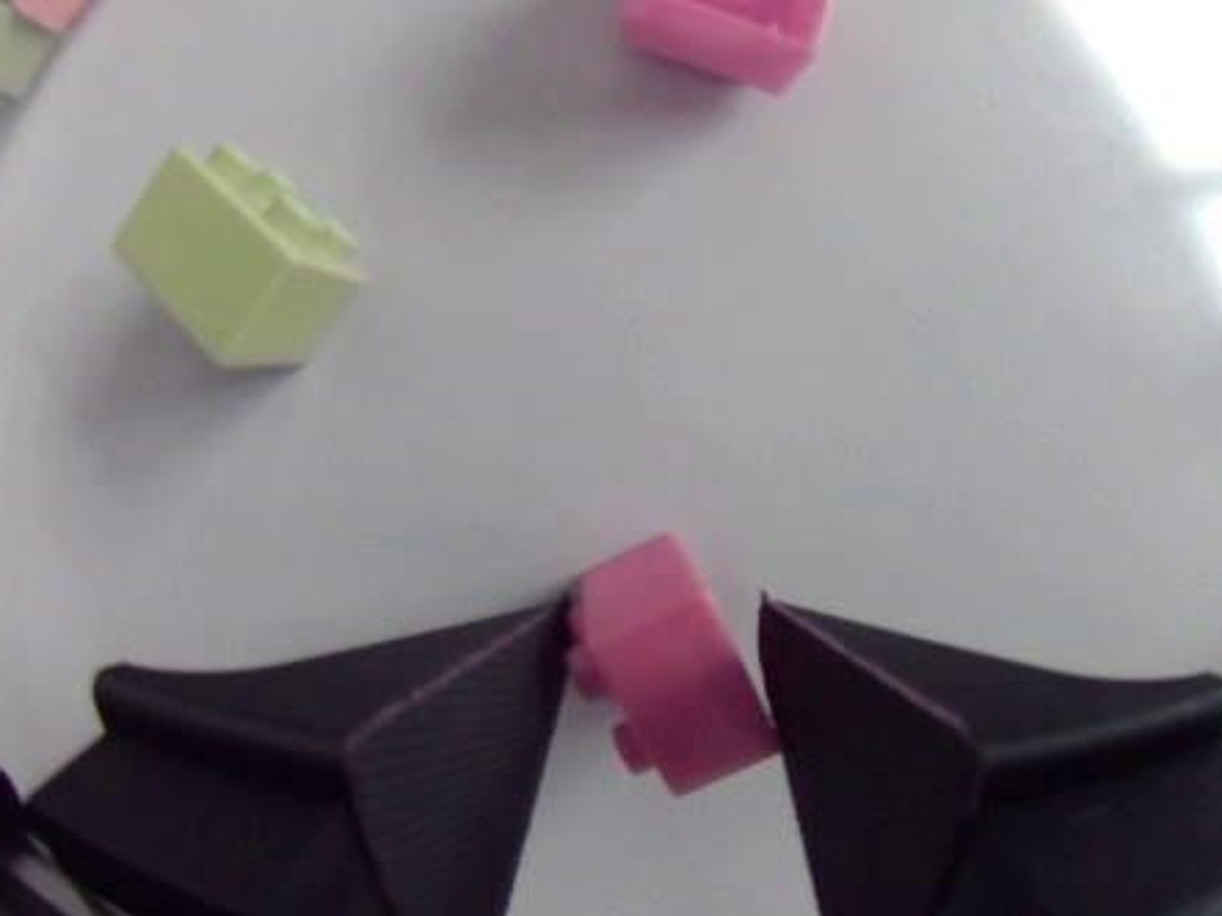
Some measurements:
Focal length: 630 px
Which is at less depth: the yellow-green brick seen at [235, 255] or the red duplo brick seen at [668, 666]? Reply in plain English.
The yellow-green brick sits closer.
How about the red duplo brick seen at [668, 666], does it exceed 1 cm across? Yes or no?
Yes
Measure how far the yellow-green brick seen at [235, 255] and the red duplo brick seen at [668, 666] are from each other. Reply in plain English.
Roughly 8.7 cm in a straight line.
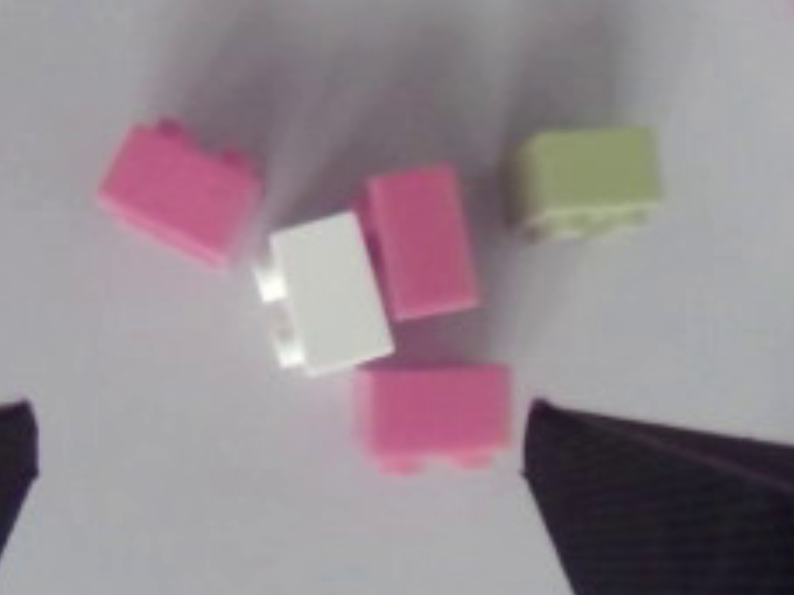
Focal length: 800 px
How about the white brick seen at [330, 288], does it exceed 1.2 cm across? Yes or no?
Yes
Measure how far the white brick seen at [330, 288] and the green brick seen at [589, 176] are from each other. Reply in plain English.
Roughly 6.6 cm in a straight line.
